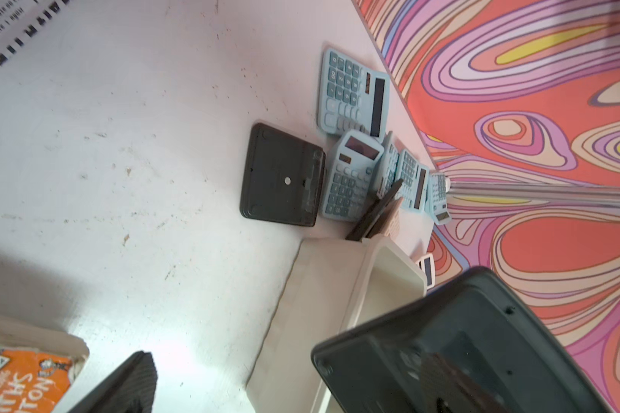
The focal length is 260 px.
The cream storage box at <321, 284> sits 25.5 centimeters from the gripper's fingertips.
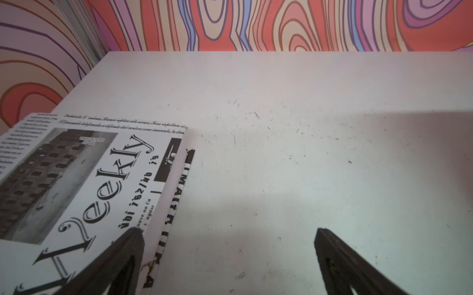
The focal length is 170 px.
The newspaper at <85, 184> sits 12.8 centimeters from the gripper's fingertips.
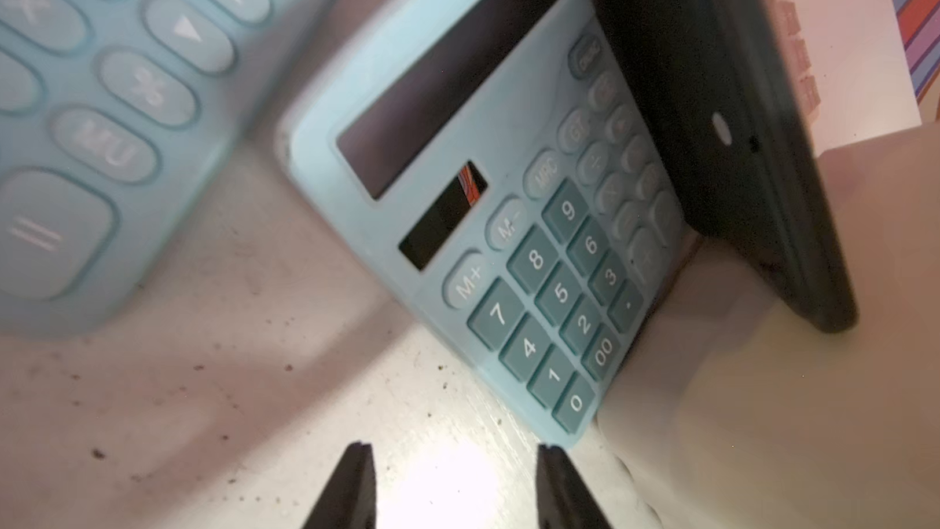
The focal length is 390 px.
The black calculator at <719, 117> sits 10.8 centimeters from the gripper's fingertips.
